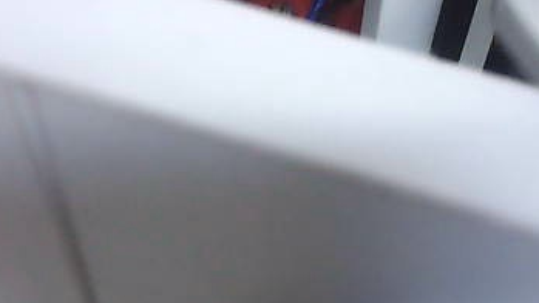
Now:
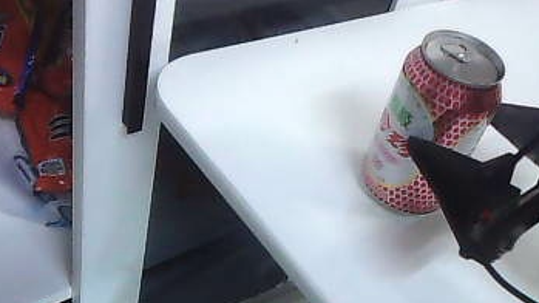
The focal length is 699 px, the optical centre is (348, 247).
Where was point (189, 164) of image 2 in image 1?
hidden
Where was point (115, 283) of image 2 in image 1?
hidden
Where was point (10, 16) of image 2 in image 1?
out of view
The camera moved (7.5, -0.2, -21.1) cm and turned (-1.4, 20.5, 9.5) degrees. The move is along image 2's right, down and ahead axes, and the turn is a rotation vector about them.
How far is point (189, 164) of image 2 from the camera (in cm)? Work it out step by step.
In image 1: hidden, so can't triangulate
Depth ≈ 65.0 cm
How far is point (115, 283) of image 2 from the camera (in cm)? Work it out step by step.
In image 1: hidden, so can't triangulate
Depth ≈ 71.9 cm
